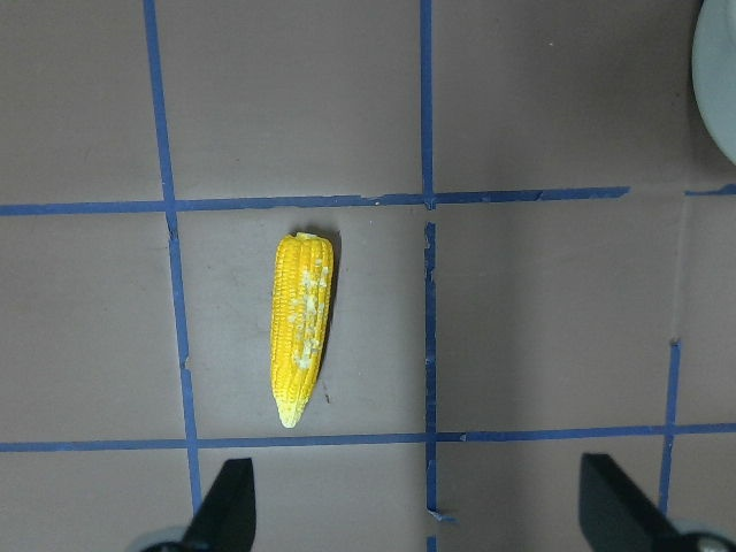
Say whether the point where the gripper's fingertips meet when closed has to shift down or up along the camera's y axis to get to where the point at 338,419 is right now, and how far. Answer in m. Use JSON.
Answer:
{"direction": "down", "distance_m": 0.084}

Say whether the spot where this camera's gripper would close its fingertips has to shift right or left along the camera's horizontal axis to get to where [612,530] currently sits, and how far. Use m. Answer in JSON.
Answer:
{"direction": "right", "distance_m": 0.044}

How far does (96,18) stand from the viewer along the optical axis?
0.463 m

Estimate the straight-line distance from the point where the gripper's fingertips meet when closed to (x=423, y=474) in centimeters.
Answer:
41.5

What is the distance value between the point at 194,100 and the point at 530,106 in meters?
0.301

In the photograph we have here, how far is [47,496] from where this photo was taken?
0.550 meters

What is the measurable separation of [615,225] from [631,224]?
1.5cm

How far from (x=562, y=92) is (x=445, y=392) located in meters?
0.301

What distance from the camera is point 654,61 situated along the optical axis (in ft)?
1.546

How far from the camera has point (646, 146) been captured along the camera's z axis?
485mm

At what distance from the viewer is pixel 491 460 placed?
0.544m

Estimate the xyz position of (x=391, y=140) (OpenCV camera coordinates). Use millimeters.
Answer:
(19, -125, 484)

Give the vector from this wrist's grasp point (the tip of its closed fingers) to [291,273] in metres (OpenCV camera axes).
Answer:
(-0.082, -0.062, 0.304)

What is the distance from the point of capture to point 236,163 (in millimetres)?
488

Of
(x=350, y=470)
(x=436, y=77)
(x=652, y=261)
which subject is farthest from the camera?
(x=350, y=470)

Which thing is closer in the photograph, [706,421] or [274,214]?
[274,214]

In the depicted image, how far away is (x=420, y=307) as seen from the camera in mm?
514

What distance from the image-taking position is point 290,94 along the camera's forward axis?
0.476 metres

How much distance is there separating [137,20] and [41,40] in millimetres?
87

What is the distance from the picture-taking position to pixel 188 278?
0.508 m

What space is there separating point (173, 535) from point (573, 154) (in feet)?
1.812

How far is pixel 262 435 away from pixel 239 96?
0.328m

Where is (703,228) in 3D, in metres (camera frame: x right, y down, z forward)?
(0.312, -0.047, 0.500)

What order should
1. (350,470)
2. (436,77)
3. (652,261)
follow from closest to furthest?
1. (436,77)
2. (652,261)
3. (350,470)

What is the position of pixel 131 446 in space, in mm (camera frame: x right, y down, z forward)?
(-243, 171, 540)

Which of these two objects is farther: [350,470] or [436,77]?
[350,470]

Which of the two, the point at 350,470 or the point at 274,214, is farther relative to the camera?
the point at 350,470
